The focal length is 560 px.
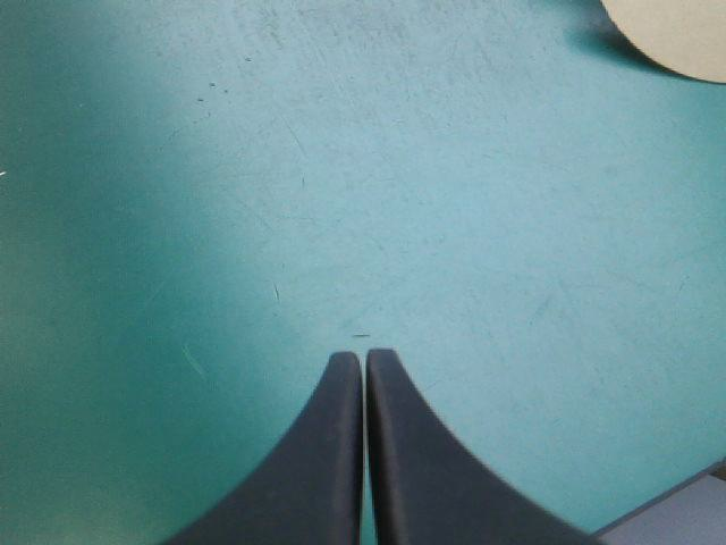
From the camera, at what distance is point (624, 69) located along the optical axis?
0.374 metres

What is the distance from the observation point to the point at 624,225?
1.078 ft

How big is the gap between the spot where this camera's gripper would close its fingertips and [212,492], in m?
0.187

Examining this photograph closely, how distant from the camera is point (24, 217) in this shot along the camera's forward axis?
325mm

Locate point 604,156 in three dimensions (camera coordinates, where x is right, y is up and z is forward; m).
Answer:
(0.151, 0.054, 0.347)

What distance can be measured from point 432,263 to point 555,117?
0.427 ft

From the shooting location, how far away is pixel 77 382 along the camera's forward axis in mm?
288

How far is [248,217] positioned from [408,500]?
0.899ft

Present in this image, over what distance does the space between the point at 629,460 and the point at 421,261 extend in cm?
14.2

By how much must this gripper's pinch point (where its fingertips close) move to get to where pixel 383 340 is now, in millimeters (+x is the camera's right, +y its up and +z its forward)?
(12, -20, 180)

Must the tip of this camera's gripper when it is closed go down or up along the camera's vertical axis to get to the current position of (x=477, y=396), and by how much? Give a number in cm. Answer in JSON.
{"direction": "down", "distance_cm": 4.7}

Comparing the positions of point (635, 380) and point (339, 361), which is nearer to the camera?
point (339, 361)

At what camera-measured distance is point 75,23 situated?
38.5cm

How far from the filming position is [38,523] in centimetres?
26.2

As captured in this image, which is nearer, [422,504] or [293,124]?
[422,504]

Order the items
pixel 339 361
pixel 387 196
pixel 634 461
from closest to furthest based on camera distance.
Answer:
pixel 339 361 < pixel 634 461 < pixel 387 196

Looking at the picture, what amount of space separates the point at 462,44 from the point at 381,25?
57 mm

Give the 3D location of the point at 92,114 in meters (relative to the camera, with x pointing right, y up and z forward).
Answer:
(-0.167, 0.082, 0.355)

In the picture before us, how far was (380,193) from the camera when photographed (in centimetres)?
33.5

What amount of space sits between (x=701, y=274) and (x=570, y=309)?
3.12 inches

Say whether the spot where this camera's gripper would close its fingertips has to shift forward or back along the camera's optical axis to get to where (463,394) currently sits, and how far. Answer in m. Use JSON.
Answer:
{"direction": "forward", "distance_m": 0.169}

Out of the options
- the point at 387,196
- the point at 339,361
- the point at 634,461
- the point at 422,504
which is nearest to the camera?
the point at 422,504

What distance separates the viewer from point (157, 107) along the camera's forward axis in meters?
0.358

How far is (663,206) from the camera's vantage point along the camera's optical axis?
1.096 ft

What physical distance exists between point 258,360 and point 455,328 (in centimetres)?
10.6

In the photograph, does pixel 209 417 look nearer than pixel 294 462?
No

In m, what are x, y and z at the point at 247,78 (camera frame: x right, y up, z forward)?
(-0.072, 0.108, 0.368)
